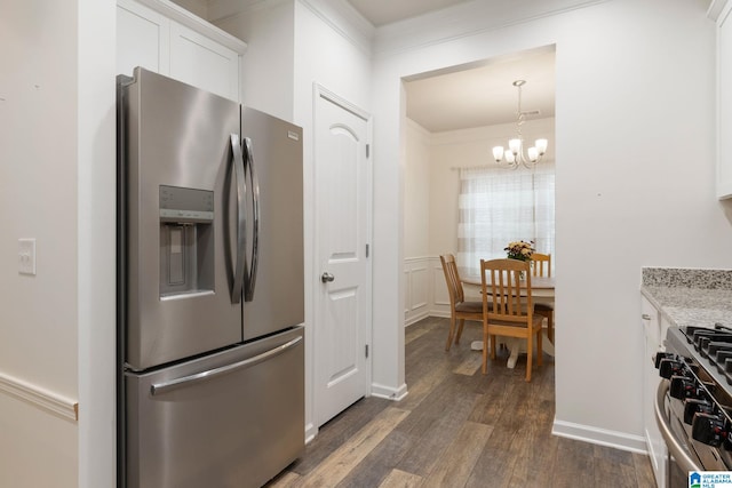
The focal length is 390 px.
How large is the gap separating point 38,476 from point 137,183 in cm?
115

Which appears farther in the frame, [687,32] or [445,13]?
[445,13]

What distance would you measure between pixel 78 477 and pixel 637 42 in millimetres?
3292

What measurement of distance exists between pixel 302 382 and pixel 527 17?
2610mm

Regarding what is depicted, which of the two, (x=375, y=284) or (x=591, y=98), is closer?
(x=591, y=98)

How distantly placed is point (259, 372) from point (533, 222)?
187 inches

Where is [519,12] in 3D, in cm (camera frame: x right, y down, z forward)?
(99, -149, 254)

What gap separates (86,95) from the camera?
4.38ft

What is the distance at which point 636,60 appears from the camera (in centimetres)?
224

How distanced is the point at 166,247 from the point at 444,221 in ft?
16.9

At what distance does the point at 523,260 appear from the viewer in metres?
3.90

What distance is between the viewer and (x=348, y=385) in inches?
110

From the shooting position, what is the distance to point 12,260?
1552 mm

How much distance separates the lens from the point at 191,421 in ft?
4.98

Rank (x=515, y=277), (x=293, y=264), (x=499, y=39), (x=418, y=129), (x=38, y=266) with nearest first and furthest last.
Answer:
(x=38, y=266) → (x=293, y=264) → (x=499, y=39) → (x=515, y=277) → (x=418, y=129)

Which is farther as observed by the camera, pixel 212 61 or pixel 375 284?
pixel 375 284

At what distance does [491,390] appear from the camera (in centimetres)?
319

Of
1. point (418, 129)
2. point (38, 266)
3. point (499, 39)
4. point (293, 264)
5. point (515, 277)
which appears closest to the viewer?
point (38, 266)

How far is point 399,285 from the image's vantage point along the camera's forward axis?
3.02m

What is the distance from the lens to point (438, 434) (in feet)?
8.08

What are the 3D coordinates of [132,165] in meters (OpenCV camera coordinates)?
(-0.82, -0.28, 1.39)

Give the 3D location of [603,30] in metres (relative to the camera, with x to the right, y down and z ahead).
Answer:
(1.40, -1.26, 2.32)

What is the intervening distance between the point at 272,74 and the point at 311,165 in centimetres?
58
